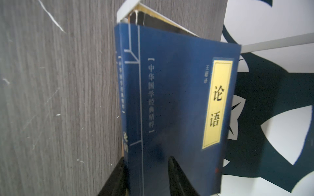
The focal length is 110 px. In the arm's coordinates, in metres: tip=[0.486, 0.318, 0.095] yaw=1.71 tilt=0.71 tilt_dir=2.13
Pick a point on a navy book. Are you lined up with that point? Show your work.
Navy book: pixel (169, 101)
Going straight down, the gripper lands at: (149, 162)
Offset right in the image ≈ 0.016 m
Offset up in the image ≈ 0.048 m
Image right, in the arm's axes = (cos(yaw), sin(yaw)) = (cos(1.71), sin(1.71)) = (-0.139, 0.990)
Image up, in the arm's axes = (-sin(yaw), cos(yaw)) = (-0.990, -0.139)
Move = offset right × image right + offset up × image up = 0.016 × (-0.139, 0.990) + 0.048 × (-0.990, -0.139) = (-0.050, 0.009) m
Goal = tip + move = (0.486, 0.318) + (-0.050, 0.009) = (0.436, 0.327) m
Length of the move = √((-0.050)² + 0.009²) = 0.051 m
Lined up (within 0.02 m)? 0.051 ≥ 0.02, so no
